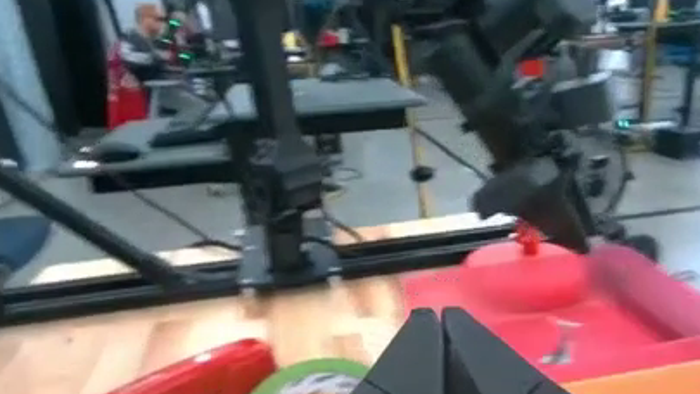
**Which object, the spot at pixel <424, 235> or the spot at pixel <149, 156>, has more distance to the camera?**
the spot at pixel <149, 156>

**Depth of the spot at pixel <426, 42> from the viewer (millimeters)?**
454 mm

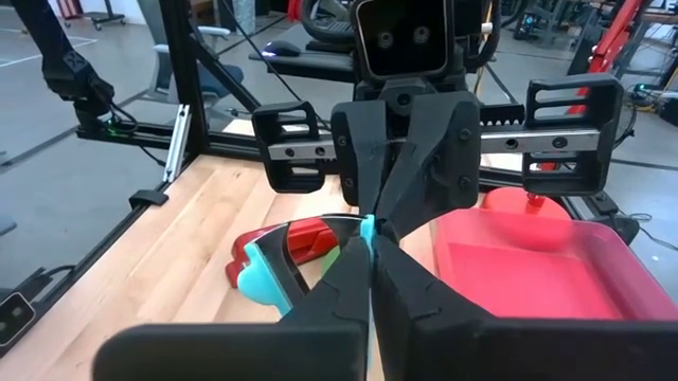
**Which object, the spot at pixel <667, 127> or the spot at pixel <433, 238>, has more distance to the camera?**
the spot at pixel <667, 127>

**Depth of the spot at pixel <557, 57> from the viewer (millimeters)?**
4962 mm

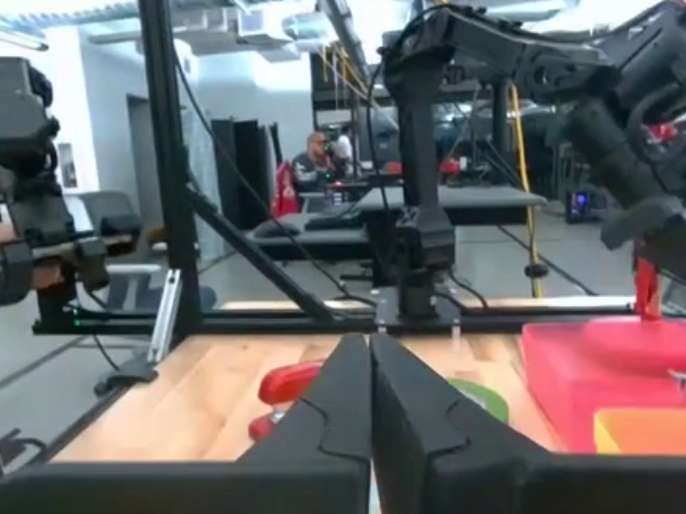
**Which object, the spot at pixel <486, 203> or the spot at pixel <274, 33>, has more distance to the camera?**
the spot at pixel <274, 33>

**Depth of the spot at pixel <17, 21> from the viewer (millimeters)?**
4564 mm

